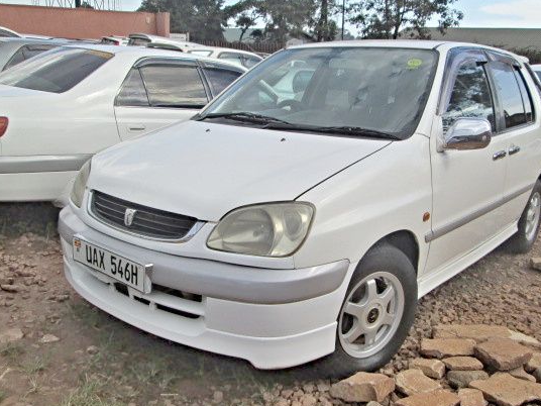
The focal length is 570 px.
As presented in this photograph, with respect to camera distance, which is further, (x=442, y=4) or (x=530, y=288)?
(x=442, y=4)

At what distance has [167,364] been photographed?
9.11 ft

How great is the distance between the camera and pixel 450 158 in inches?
122

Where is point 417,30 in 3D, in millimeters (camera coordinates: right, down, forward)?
(9697, -11360, 37498)

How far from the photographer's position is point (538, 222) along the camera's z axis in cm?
494

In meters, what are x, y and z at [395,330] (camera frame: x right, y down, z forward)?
(0.62, 0.64, 2.83)

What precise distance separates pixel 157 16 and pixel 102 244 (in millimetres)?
29520

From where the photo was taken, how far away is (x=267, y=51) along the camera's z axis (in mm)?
26763

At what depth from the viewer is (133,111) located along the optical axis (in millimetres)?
4645

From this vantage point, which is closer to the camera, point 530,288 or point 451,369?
point 451,369

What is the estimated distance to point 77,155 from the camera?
4.32 metres

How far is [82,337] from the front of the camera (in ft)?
9.85

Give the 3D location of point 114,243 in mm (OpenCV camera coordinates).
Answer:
(-707, 185, 2601)

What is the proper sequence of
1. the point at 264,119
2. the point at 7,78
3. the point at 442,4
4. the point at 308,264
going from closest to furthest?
the point at 308,264, the point at 264,119, the point at 7,78, the point at 442,4

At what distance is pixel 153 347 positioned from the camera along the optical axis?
2906 millimetres

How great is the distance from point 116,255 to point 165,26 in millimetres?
28908

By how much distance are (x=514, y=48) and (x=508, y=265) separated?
30.2m

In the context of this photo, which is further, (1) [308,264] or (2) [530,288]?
(2) [530,288]

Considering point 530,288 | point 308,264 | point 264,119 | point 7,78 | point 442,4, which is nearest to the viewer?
point 308,264

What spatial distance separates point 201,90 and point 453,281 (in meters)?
2.79

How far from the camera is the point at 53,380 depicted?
263 cm

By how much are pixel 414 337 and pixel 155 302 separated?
4.99 ft

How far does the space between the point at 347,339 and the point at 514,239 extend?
267cm
